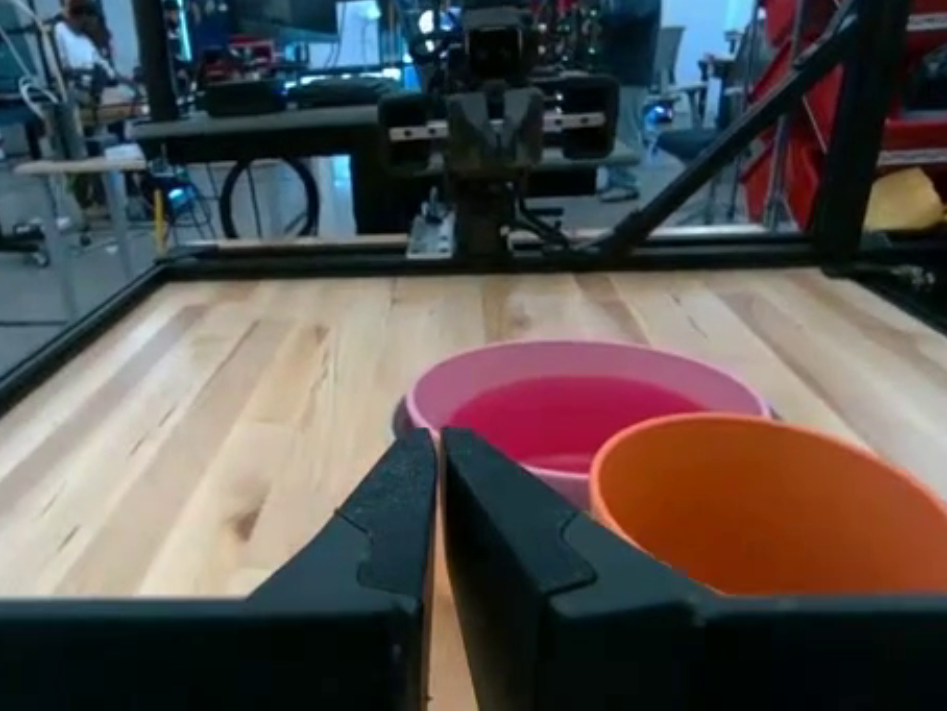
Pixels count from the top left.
- jaw alignment to the orange cup: right: 9.9 cm / down: 5.3 cm
- fingertip distance (the pale translucent pink bowl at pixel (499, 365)): 25.8 cm
- TCP to the orange cup along tool axis: 6.7 cm
